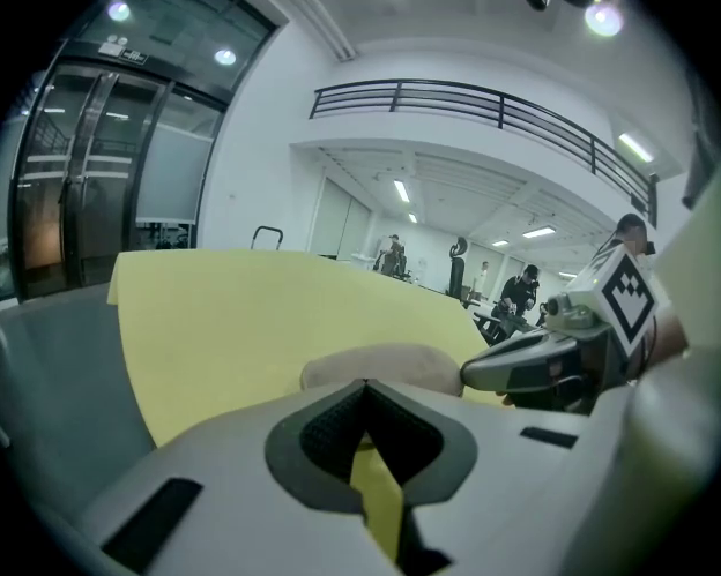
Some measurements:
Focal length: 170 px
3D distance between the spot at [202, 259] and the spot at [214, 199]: 2.33 m
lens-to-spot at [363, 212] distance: 5.75 m
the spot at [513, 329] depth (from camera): 1.66 m
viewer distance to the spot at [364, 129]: 1.95 m
